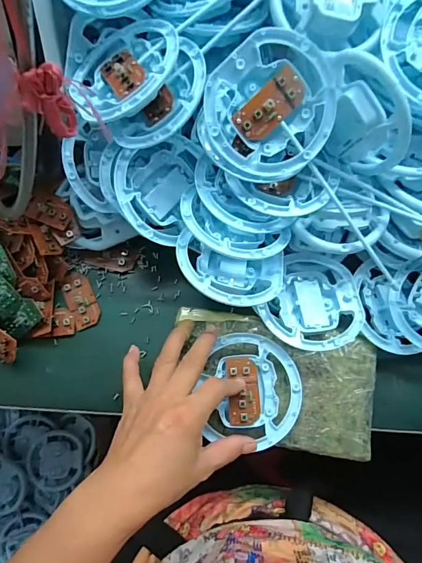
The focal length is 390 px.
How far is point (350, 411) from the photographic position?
0.36m

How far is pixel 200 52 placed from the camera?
0.34 m

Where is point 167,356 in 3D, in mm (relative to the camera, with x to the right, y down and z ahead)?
(-37, 65, 329)

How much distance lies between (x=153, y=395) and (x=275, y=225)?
0.607 feet

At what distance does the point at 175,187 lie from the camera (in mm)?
382

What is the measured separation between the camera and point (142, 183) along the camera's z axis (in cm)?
37.1

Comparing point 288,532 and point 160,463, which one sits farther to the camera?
point 288,532

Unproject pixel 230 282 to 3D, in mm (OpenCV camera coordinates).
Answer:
(18, 1, 348)

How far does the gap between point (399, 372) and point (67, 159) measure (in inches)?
15.38

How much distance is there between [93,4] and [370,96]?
234 millimetres

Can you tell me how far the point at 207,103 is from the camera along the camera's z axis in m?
0.32

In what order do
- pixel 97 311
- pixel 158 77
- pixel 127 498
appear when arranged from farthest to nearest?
pixel 97 311, pixel 158 77, pixel 127 498

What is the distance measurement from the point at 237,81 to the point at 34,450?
2.304 feet

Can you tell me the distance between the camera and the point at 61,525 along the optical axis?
0.861 feet

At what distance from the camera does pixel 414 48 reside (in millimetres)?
332

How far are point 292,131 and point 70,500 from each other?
33.9cm

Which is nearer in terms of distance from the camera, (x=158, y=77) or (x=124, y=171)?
(x=158, y=77)

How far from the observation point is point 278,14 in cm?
33.5

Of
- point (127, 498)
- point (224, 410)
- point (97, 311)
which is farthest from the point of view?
point (97, 311)

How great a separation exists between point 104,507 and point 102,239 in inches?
10.16

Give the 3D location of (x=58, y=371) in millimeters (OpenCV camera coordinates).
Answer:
(-157, 93, 394)

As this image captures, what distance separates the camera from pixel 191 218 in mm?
347

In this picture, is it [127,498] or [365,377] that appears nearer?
[127,498]
